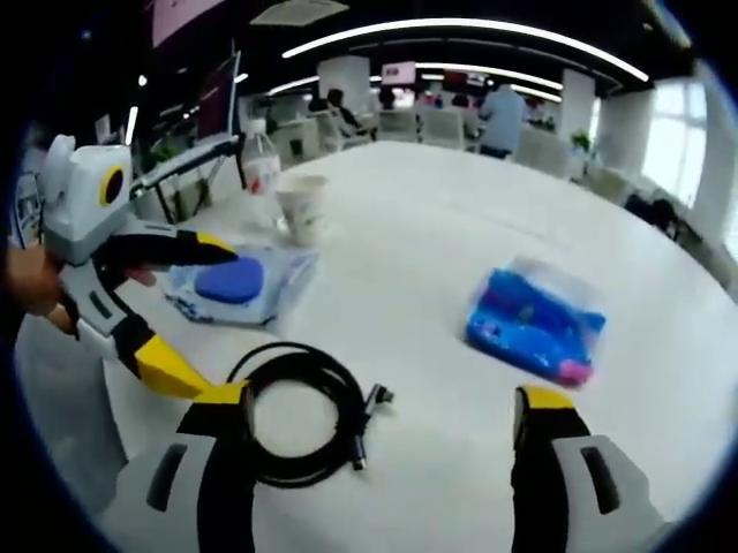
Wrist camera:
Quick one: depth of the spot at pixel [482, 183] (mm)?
527

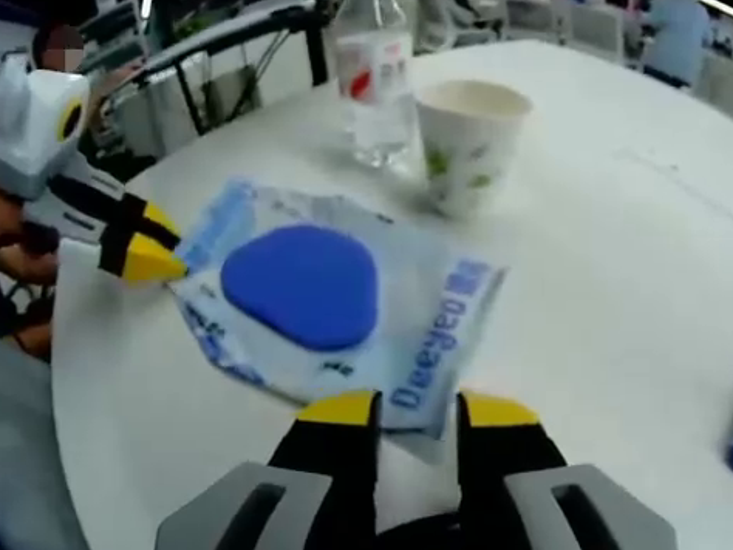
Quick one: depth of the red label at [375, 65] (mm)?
201

